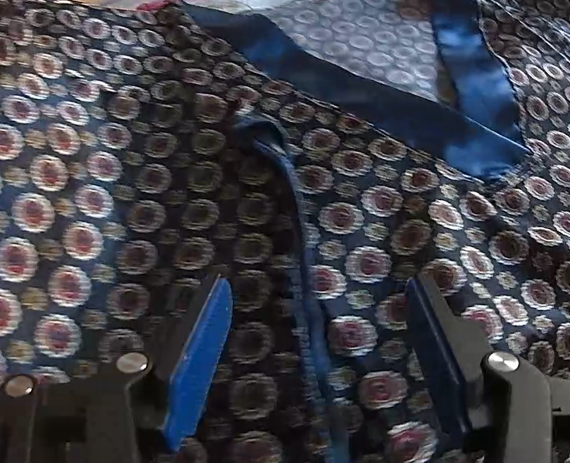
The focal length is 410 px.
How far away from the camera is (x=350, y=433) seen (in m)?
0.114

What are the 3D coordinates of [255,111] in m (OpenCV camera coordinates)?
(-0.016, -0.062, 0.205)

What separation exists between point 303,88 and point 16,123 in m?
0.149

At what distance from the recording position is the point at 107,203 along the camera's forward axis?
161 millimetres

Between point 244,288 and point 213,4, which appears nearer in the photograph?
point 244,288

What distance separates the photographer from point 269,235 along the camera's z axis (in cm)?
16.2

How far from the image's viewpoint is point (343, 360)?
0.434ft

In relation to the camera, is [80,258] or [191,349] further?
[80,258]

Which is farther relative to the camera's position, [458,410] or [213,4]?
[213,4]

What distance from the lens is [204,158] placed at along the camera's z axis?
7.24 inches

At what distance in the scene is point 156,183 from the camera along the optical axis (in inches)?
6.91

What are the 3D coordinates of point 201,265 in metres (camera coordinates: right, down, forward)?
(-0.032, 0.014, 0.156)

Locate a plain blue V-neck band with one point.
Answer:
(475, 84)

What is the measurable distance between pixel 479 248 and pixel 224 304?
4.04 inches

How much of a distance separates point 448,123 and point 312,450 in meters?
0.163

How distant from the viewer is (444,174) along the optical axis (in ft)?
0.565

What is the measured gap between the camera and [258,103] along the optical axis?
20.9cm

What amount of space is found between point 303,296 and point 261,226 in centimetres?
3.5
